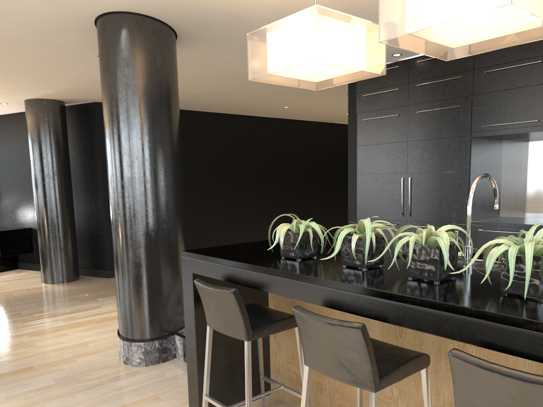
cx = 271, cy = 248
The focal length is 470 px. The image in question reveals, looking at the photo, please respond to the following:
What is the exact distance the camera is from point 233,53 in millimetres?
4643

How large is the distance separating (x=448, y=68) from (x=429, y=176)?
1.07 meters

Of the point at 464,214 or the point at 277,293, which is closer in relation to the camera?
the point at 277,293

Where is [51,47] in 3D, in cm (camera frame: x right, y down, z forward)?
(-201, -184, 428)

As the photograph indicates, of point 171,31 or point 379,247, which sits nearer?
point 379,247

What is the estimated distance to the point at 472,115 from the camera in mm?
4515

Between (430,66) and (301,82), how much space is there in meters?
2.51

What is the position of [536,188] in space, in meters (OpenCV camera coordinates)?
(2.72, -0.61, 4.79)

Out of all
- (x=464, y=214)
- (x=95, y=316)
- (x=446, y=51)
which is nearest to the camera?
(x=446, y=51)

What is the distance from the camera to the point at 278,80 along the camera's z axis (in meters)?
2.79

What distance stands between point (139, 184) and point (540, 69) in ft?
11.5

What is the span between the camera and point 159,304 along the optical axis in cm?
384

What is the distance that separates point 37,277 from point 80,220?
118 centimetres

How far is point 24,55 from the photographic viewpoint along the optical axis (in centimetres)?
452

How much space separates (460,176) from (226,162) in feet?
16.3

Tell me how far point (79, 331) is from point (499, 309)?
14.2 feet

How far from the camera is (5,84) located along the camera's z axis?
5783mm

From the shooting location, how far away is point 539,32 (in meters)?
1.98

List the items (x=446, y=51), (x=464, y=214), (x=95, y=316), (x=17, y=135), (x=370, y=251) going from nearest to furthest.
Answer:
(x=370, y=251), (x=446, y=51), (x=464, y=214), (x=95, y=316), (x=17, y=135)

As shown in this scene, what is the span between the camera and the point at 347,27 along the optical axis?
7.72 feet

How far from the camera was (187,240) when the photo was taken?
8375 mm

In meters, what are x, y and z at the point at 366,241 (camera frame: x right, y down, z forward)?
(0.41, -0.03, 2.05)

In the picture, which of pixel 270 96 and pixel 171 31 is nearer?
pixel 171 31
